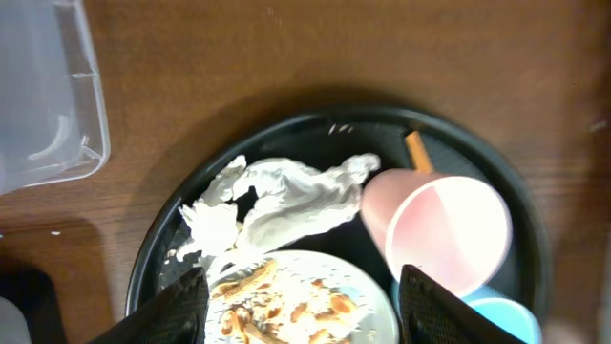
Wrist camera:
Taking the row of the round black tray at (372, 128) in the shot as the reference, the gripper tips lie below it.
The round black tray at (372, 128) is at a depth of 24.9 centimeters.
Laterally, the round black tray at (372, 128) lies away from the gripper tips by 5.3 centimeters to the right.
